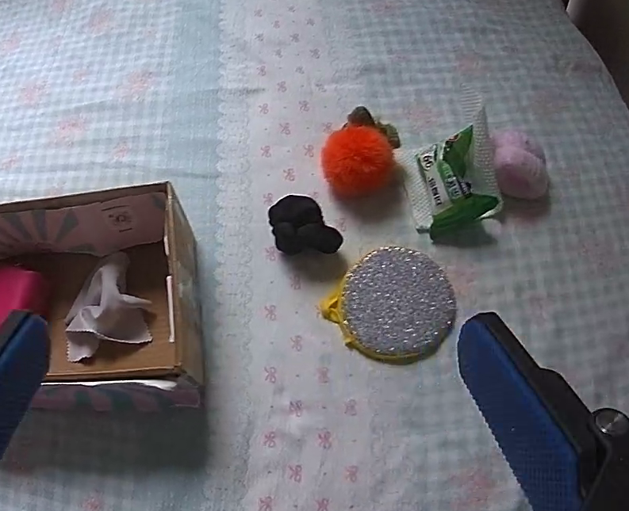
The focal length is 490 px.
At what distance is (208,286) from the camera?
1.555 ft

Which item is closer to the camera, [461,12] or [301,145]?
[301,145]

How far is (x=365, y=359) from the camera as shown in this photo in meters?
0.439

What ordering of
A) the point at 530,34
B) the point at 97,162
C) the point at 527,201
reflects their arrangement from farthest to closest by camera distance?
the point at 530,34, the point at 97,162, the point at 527,201

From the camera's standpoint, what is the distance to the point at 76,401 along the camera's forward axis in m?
0.387

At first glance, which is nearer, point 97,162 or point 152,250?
point 152,250

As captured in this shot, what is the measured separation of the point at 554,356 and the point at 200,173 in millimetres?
420

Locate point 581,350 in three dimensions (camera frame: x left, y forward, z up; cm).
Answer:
(-26.5, 42.4, -10.2)

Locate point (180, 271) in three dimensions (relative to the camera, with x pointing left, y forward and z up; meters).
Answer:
(0.112, 0.398, -0.015)

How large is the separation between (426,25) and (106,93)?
447 mm

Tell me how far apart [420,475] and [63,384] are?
12.06 inches

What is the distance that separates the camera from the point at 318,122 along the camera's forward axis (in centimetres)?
54.6

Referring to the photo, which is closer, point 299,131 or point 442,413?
point 442,413

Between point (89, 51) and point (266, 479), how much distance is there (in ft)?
2.003

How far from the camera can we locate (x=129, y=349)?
44.2cm

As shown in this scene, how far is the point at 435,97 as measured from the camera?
1.817ft

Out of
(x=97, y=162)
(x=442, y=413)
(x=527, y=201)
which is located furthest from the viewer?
(x=97, y=162)

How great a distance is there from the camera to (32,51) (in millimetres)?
615

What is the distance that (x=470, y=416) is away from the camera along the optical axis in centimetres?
41.1

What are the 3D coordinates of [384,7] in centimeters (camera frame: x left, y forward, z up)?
(-10.8, 62.0, 34.5)

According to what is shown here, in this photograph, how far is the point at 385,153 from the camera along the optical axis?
47.2 cm

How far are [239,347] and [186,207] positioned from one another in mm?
165

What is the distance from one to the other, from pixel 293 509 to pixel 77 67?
0.621 m
